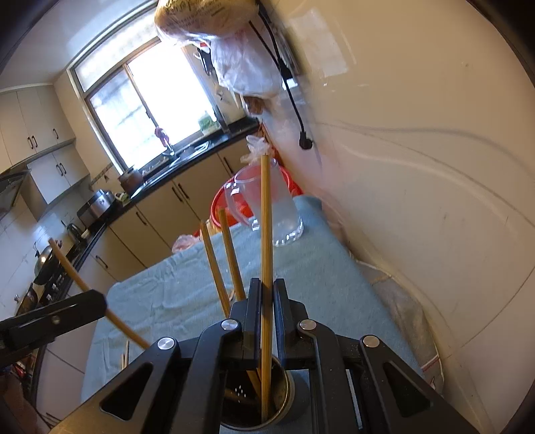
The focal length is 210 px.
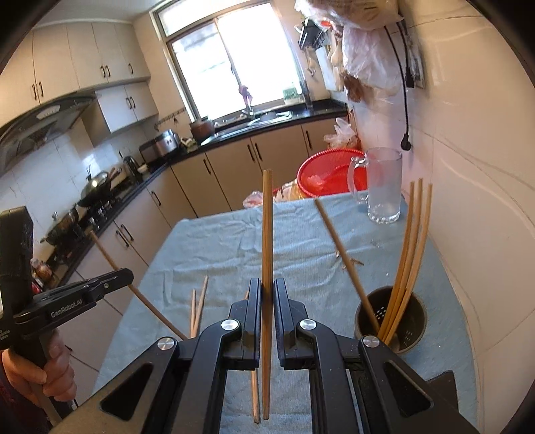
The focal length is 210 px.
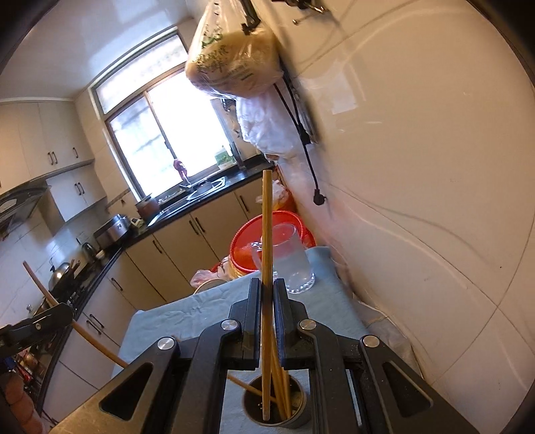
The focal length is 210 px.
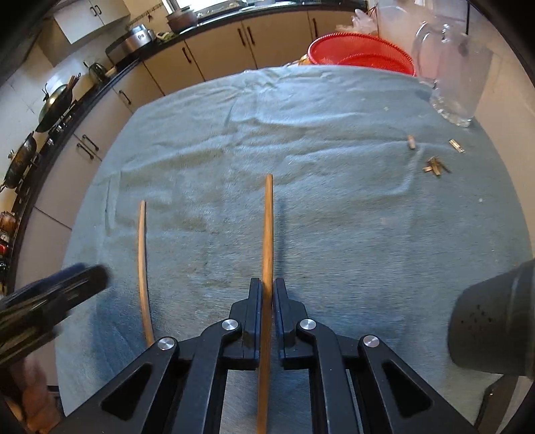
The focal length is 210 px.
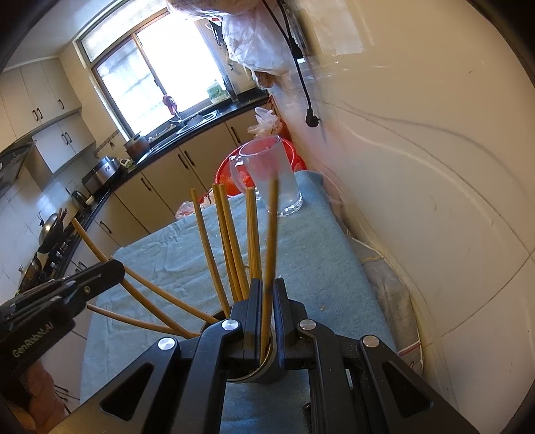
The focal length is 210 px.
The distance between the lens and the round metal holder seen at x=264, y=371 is 6.2 inches.
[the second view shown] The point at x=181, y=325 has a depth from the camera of 13.7 inches.
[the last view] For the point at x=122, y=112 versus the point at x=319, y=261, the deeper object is the point at x=122, y=112.
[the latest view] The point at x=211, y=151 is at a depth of 52.0 inches.
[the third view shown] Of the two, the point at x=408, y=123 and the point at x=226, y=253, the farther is the point at x=226, y=253.
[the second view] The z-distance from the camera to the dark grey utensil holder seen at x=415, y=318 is 6.7 inches.
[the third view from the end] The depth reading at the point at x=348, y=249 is 24.7 inches.
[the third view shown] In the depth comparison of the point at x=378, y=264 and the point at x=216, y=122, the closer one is the point at x=378, y=264.
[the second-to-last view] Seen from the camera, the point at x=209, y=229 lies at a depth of 7.0 inches.
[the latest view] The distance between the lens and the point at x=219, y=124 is 47.3 inches.
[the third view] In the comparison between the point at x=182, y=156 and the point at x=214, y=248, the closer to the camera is the point at x=214, y=248.
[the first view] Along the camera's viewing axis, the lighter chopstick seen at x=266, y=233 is 5.1 inches out.
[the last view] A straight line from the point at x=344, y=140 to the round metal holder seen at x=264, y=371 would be 18.4 inches long.
